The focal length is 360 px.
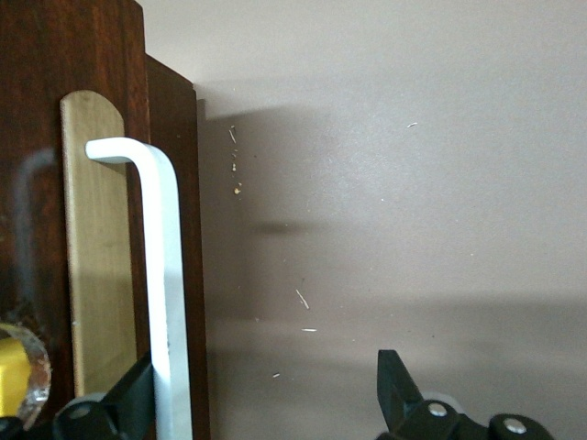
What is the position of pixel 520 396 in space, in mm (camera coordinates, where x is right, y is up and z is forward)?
(144, -111, 226)

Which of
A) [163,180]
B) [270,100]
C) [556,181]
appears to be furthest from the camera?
[270,100]

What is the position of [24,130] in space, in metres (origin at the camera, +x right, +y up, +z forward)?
(-0.100, 0.034, 0.130)

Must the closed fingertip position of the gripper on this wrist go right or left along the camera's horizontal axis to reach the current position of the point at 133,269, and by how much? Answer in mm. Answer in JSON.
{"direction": "left", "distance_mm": 65}

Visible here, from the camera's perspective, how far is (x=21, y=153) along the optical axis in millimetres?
128

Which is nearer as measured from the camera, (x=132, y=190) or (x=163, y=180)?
(x=163, y=180)

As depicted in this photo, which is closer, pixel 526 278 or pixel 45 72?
pixel 45 72

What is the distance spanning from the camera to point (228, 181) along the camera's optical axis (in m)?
0.289

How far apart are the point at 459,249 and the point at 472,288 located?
0.088 ft

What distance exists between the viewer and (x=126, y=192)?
0.534ft

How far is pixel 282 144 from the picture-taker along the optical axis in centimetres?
27.4

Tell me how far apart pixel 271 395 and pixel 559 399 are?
195 mm

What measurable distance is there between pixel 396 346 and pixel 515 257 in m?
0.099

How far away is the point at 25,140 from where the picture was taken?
5.11 inches

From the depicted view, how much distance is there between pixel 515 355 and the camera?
0.741 ft

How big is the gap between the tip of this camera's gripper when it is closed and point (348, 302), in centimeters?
10.8

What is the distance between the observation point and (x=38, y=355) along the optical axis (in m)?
0.131

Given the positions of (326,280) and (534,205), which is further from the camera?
(326,280)

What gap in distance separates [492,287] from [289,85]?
0.202 metres

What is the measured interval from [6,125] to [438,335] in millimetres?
256

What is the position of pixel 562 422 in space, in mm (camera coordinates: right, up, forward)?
(165, -123, 219)

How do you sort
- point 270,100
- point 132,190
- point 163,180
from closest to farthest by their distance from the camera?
point 163,180 < point 132,190 < point 270,100

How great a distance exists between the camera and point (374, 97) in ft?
0.823

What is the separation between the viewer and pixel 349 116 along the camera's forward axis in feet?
0.842

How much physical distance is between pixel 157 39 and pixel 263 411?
326mm

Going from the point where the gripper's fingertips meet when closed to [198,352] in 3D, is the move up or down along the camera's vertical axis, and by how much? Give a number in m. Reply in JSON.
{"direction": "down", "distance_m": 0.037}

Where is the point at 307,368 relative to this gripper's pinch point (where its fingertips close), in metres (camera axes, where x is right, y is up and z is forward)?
(0.019, -0.048, 0.107)
